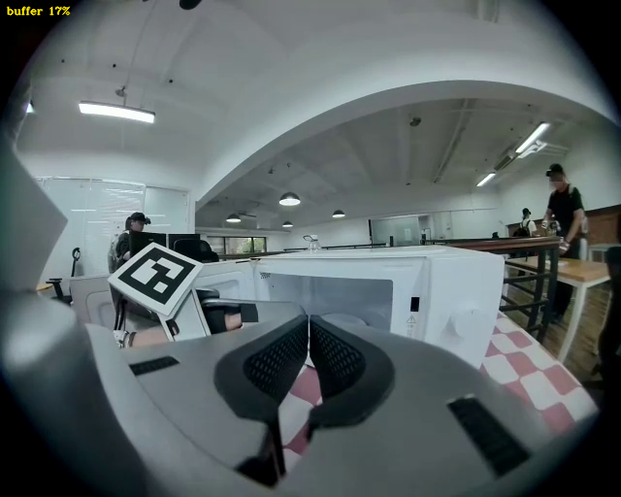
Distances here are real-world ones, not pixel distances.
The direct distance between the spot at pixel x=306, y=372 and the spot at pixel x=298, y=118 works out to 175.0 cm.
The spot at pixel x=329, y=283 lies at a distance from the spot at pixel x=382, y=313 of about 20.7 cm.
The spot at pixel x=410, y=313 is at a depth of 17.6 cm.
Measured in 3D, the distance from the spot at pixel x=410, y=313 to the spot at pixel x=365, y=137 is 380.1 cm.
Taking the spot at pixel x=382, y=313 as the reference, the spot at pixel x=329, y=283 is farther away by 11.5 cm.
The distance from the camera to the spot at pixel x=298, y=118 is 113.1 cm.
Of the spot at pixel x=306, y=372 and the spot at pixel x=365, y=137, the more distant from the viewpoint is the spot at pixel x=365, y=137.
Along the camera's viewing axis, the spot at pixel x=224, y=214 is 507.7 cm out.
